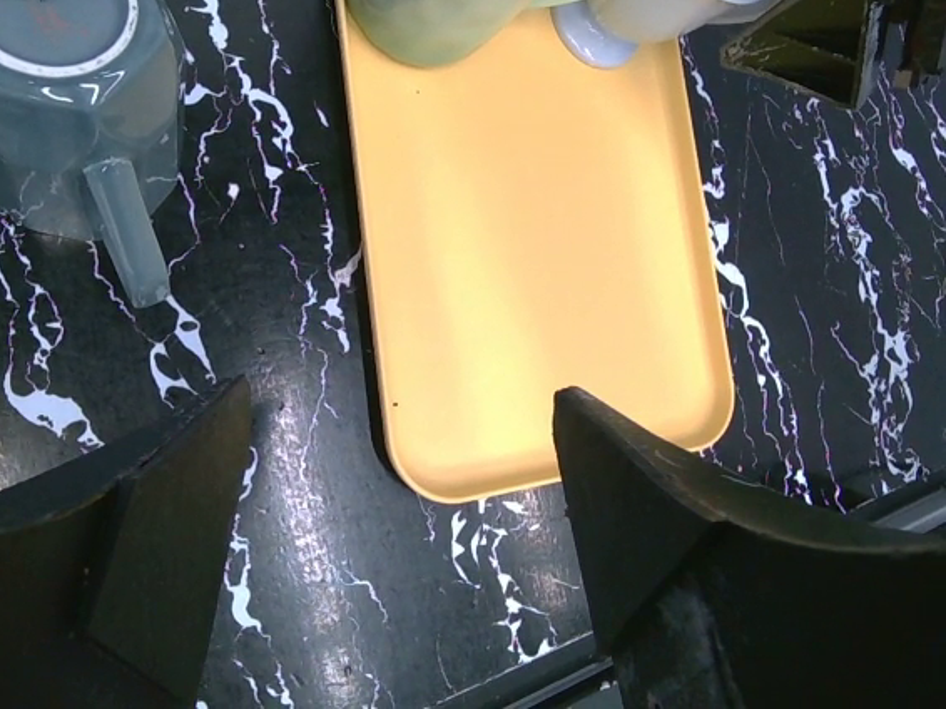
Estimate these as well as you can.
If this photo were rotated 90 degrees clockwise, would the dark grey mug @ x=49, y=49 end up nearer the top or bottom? top
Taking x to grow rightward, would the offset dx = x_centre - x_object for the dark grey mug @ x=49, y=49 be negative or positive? positive
